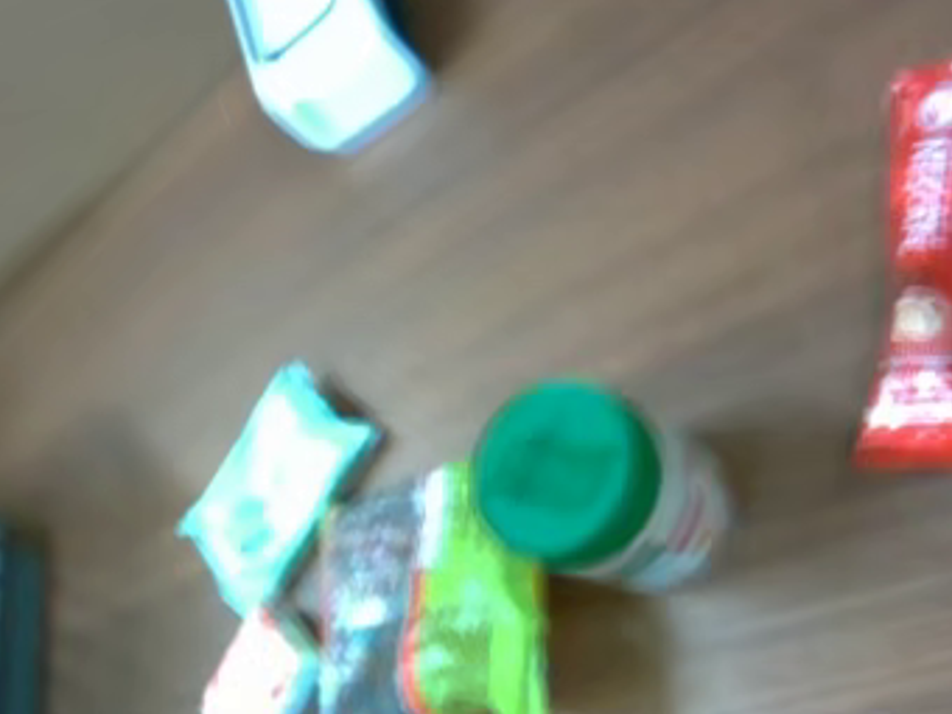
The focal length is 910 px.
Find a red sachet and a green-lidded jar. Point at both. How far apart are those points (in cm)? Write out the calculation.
Red sachet: at (922, 435), depth ≈ 30.1 cm
Green-lidded jar: at (606, 499), depth ≈ 29.9 cm
Gap across the image ≈ 10.9 cm
Depth gap = 30.1 − 29.9 = 0.2 cm
Total distance = √(gap across the image² + depth gap²) = √(10.9² + 0.2²) = 10.9 cm
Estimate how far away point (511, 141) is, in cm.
48.4
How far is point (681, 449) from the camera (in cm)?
32.5
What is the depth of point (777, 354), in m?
0.357
